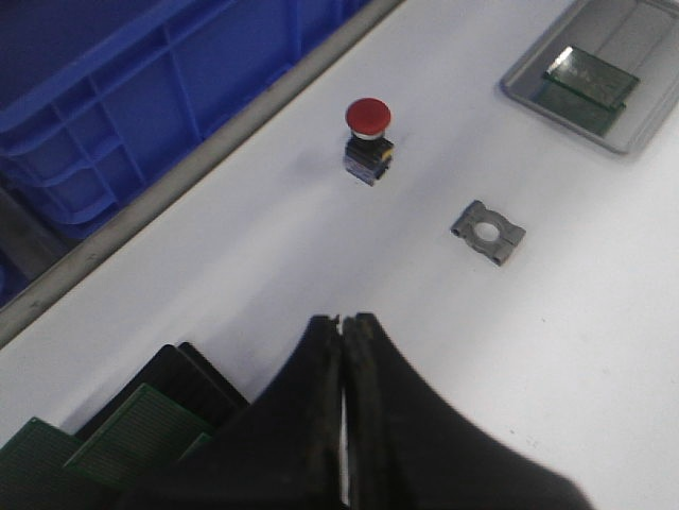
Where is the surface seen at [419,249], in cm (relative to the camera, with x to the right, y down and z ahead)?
(7.0, 1.6, 46.0)

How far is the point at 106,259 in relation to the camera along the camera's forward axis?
470mm

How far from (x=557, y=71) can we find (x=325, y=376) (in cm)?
55.3

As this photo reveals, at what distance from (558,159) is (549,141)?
0.023 m

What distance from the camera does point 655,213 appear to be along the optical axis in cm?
47.0

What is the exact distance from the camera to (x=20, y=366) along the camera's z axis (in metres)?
0.420

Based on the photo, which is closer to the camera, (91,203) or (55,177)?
(55,177)

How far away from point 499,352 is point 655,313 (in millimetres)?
132

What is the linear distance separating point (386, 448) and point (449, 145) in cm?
47.3

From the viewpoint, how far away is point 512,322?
42.3 cm

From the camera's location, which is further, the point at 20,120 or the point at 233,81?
the point at 233,81

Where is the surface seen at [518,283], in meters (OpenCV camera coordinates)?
(0.150, 0.043, 0.440)

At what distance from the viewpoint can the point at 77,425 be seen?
1.293ft

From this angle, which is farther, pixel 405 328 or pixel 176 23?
pixel 405 328

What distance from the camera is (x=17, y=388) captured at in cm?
41.0

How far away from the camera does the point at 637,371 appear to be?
1.310ft

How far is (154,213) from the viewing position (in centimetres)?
48.1

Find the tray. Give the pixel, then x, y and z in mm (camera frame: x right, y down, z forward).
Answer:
(647,43), at (337, -206, 575)
